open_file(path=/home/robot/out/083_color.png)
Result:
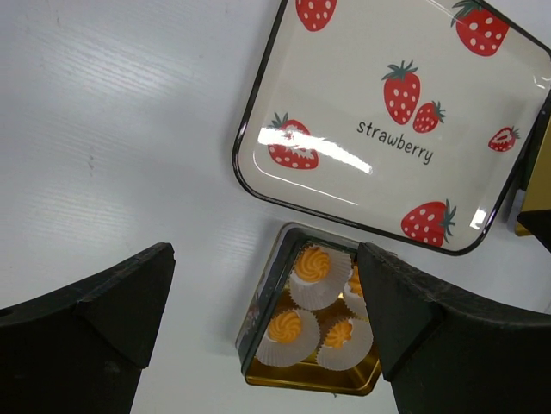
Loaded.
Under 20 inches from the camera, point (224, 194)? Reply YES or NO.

YES

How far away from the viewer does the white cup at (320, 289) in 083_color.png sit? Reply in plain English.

Looking through the camera, the white cup at (320, 289) in 083_color.png is about 15.2 inches away.

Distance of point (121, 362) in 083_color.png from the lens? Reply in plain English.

Point (121, 362) in 083_color.png appears at a camera distance of 3.9 inches.

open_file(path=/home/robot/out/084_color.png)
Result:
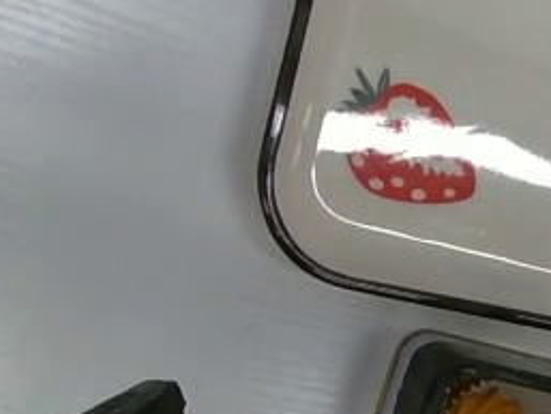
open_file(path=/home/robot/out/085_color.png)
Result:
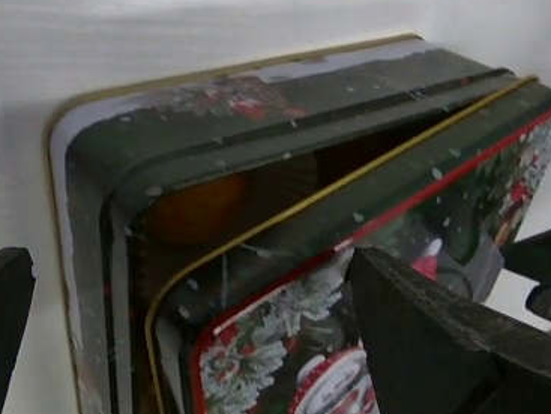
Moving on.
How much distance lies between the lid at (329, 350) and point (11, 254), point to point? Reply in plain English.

Taking depth into account, the lid at (329, 350) and point (11, 254) are 3.9 inches apart.

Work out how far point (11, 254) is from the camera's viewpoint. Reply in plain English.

The distance from the camera to point (11, 254) is 5.2 inches.

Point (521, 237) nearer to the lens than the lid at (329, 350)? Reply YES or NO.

NO

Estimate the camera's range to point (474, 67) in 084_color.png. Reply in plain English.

From the lens, point (474, 67) in 084_color.png is about 13.6 inches away.

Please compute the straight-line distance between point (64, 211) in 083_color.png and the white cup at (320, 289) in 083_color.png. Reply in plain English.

The distance from point (64, 211) in 083_color.png to the white cup at (320, 289) in 083_color.png is 10.7 inches.

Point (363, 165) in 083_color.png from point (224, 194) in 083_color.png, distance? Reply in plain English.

distance from point (363, 165) in 083_color.png to point (224, 194) in 083_color.png is roughly 6.1 inches

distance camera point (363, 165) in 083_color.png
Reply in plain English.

The picture puts point (363, 165) in 083_color.png at a depth of 14.6 inches.

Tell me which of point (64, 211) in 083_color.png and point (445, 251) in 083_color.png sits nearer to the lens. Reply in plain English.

Point (64, 211) in 083_color.png and point (445, 251) in 083_color.png differ in depth, and the closer of them is point (64, 211) in 083_color.png.

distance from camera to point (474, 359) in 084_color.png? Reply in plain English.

Point (474, 359) in 084_color.png is at a depth of 12.9 inches.

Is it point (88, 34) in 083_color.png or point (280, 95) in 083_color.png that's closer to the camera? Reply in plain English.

Between point (88, 34) in 083_color.png and point (280, 95) in 083_color.png, the one more in the foreground is point (88, 34) in 083_color.png.

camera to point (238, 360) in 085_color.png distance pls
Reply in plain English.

The distance from the camera to point (238, 360) in 085_color.png comes out to 5.8 inches.

